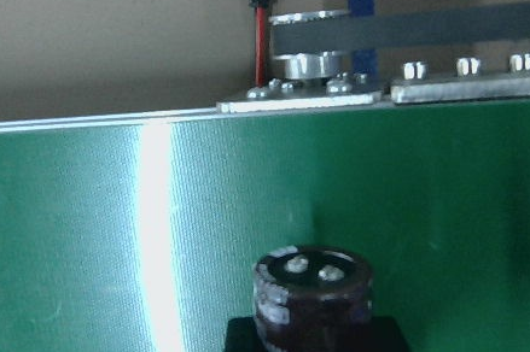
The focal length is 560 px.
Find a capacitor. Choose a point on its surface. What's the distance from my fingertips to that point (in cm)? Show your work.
Where the fingertips would meet: pixel (311, 351), depth ≈ 16.0 cm
Capacitor: pixel (310, 289), depth ≈ 13.3 cm
Ahead = object depth - fingertip depth = 13.3 - 16.0 = -2.7 cm
Right of the fingertips ≈ -0.2 cm
Down from the fingertips ≈ -2.5 cm
Straight-line distance = √(ahead² + right² + down²) = √((-2.7)² + (-0.2)² + (-2.5)²) = 3.7 cm
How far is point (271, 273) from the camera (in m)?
0.142
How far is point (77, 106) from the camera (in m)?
0.250
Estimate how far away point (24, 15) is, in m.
0.248
